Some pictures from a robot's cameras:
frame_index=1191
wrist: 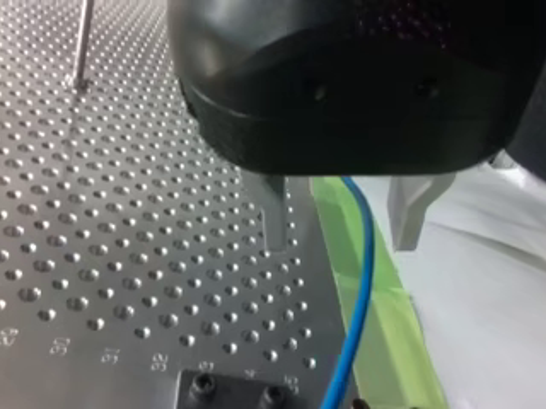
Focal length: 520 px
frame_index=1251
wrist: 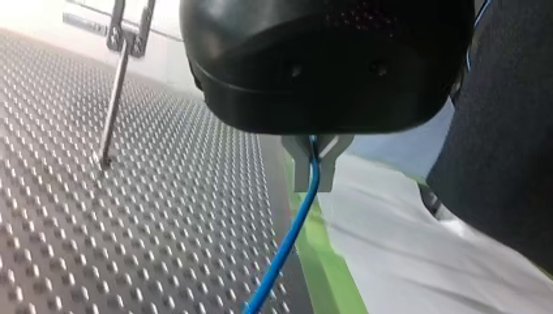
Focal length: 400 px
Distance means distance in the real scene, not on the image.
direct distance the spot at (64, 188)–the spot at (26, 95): 20.5 centimetres
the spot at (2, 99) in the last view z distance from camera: 42.9 centimetres
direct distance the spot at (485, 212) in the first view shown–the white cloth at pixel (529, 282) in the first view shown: 12.1 centimetres
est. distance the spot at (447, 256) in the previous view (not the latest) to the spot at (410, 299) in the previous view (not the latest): 8.6 centimetres
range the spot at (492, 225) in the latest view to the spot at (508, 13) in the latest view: 37.3 centimetres
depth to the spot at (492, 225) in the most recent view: 66.5 centimetres
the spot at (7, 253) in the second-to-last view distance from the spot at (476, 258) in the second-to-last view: 32.8 centimetres
